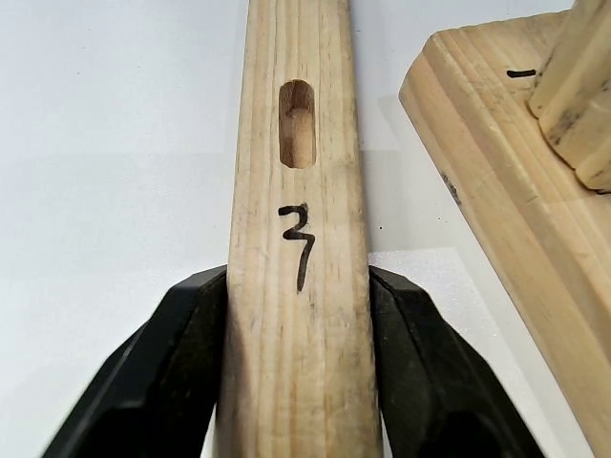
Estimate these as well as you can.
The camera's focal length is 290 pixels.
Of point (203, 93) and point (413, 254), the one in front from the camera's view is point (413, 254).
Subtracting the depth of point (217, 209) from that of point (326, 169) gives -27 mm.
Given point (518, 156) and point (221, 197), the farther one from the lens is point (221, 197).
